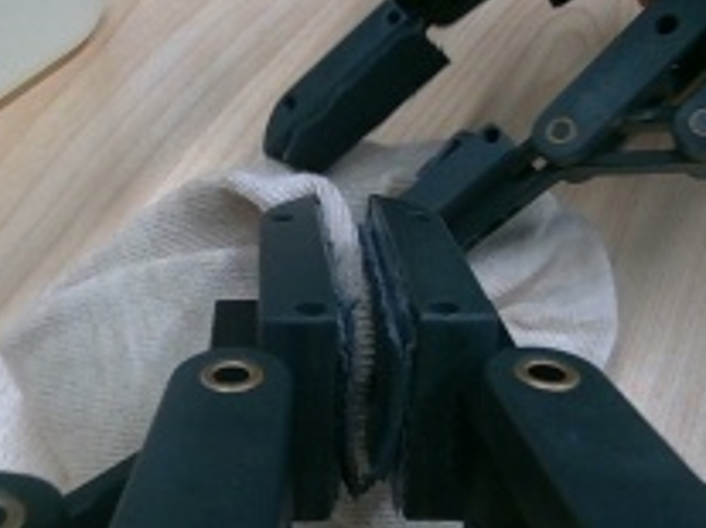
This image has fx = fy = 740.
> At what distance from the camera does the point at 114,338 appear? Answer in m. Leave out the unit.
0.099
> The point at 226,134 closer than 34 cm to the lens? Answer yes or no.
Yes
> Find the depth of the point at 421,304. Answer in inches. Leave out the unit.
3.0
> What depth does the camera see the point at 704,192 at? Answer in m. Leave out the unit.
0.207
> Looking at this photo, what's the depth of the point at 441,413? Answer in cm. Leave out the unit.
7.8
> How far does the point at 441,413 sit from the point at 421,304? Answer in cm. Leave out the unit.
1.2
